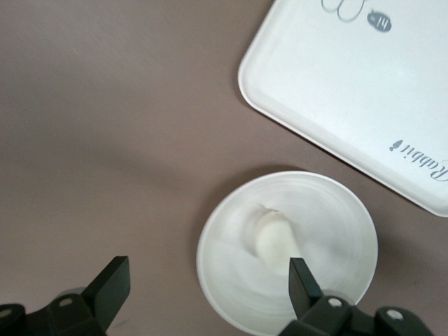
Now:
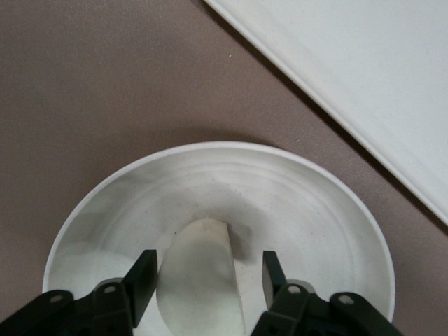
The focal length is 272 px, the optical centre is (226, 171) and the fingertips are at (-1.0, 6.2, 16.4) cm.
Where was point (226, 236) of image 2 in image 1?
[283, 219]
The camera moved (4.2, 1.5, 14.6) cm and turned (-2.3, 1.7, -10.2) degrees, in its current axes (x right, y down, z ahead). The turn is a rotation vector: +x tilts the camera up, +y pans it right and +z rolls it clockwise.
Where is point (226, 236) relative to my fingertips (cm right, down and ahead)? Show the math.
Match in image 1: (283, 219)
Lens distortion: small
With the camera's turn undone = (283, 219) rotated by (2.3, -1.7, 10.2) degrees = (266, 216)
Shift in x = 266 - 226 = 40 px
Pixels from centre = 266 - 226 = 40 px
Depth = (focal length * move right - pixels from centre * move ahead) / shift = (272 * 4.2 - 40 * 14.6) / 40 = (1142.4 - 584) / 40 = 558.4 / 40 = 14.0 cm
Right of the camera = (x - centre x) * depth / focal length = (226 - 226) * 14.0 / 272 = 0.0 cm
Down from the camera = (y - centre y) * depth / focal length = (236 - 171) * 14.0 / 272 = 3.3 cm
From the fingertips = (right, down, depth) - fingertips = (0.0, 3.3, 14.0) - (-1.0, 6.2, 16.4) = (1.0, -2.9, -2.4) cm
Between the fingers? no
